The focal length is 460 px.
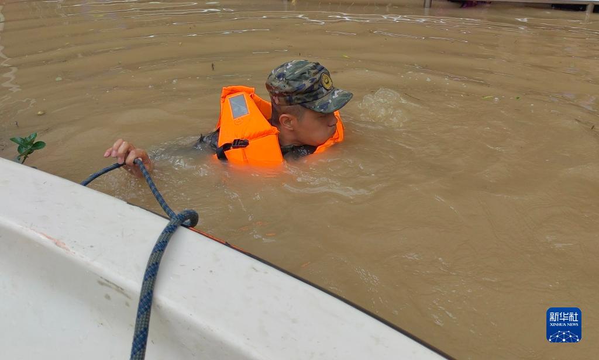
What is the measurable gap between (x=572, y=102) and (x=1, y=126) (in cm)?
424

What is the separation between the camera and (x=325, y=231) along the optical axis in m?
2.12

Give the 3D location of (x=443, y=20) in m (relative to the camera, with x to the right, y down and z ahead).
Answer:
(1.72, -1.91, 5.50)

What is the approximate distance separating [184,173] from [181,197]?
0.26 meters

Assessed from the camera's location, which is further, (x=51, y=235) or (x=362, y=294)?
(x=362, y=294)

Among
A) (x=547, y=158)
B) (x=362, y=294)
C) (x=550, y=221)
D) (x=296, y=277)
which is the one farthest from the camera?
(x=547, y=158)

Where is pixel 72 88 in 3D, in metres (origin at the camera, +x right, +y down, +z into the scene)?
(-1.94, -0.78, 3.91)

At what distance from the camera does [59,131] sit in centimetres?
327

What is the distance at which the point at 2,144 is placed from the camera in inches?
123

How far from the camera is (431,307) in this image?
5.54ft

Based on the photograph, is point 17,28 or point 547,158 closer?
point 547,158

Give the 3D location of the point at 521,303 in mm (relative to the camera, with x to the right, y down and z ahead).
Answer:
(823, 456, 1699)

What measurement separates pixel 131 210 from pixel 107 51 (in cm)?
388

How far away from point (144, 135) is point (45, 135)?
702 mm

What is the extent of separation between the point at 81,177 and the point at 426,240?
1.99m

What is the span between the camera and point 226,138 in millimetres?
2625

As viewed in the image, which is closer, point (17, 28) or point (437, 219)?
point (437, 219)

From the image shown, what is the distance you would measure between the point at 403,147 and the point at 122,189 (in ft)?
5.48

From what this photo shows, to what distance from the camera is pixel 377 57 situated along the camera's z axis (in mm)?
4430

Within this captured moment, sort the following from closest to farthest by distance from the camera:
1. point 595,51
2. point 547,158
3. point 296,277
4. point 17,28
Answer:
point 296,277 → point 547,158 → point 595,51 → point 17,28

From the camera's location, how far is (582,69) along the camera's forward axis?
13.4ft

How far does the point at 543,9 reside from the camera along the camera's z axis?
5.99m

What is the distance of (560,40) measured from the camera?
4.81 metres
